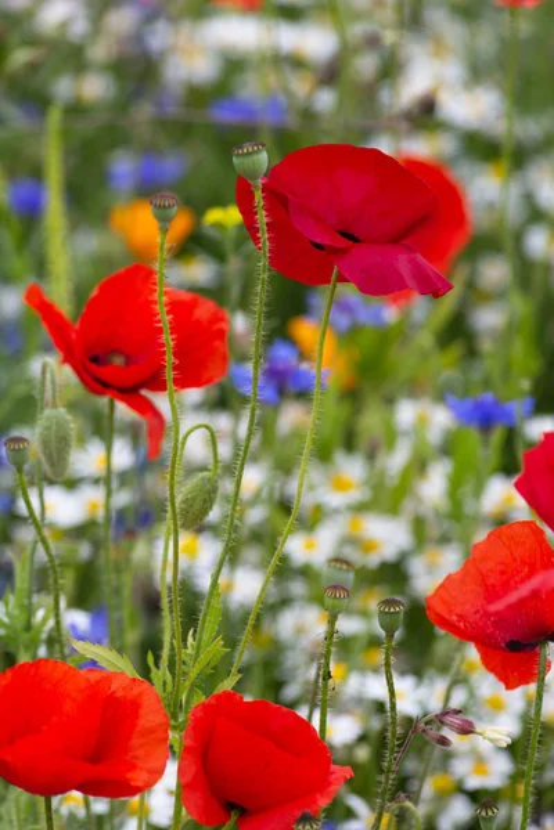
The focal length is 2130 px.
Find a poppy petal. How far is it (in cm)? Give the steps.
Position in the image: (355, 190)
Opposite edges: (272, 168), (431, 213)
Apparent size = √((431 − 272)² + (213 − 168)²) = 165 px
Physical size ≈ 4.7 cm
Depth = focal length × physical size / apparent size = 2130 × 4.7 / 165 = 60.7 cm
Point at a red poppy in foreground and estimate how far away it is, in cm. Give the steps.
Position in the image: (345, 219)
Opposite edges: (240, 180), (450, 285)
Apparent size = √((450 − 240)² + (285 − 180)²) = 235 px
Physical size ≈ 6.6 cm
Depth = focal length × physical size / apparent size = 2130 × 6.6 / 235 = 59.8 cm
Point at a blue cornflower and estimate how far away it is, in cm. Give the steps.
Position in the image: (489, 410)
Opposite edges: (449, 408), (532, 411)
Apparent size = √((532 − 449)² + (411 − 408)²) = 83 px
Physical size ≈ 3.6 cm
Depth = focal length × physical size / apparent size = 2130 × 3.6 / 83 = 92.4 cm
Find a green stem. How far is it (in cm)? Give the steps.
Position in the image: (247, 439)
Opposite edges: (189, 704), (259, 186)
Apparent size = √((259 − 189)² + (704 − 186)²) = 523 px
Physical size ≈ 14.6 cm
Depth = focal length × physical size / apparent size = 2130 × 14.6 / 523 = 59.5 cm
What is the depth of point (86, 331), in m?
0.669
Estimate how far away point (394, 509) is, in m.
0.995
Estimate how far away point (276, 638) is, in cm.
92.7
